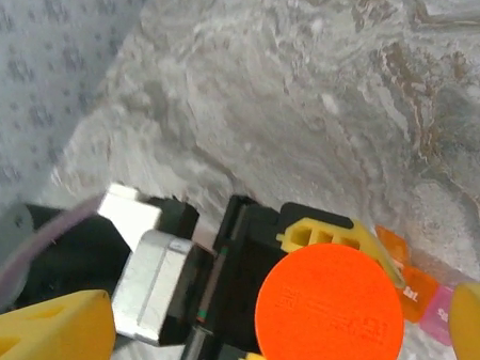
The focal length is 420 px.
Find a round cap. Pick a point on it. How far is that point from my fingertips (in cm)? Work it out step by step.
Where the fingertips would meet: at (281, 306), depth: about 9.3 cm
Round cap: at (329, 306), depth: about 13.8 cm
Forward = object depth - fingertip depth = 13.8 - 9.3 = 4.5 cm
Right of the fingertips: about 1.6 cm
Down from the fingertips: about 1.7 cm
Straight-line distance = sqrt(forward^2 + right^2 + down^2) = sqrt(4.5^2 + 1.6^2 + 1.7^2) = 5.1 cm
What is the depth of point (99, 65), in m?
0.776
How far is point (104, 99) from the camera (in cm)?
70.1
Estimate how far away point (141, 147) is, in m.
0.611
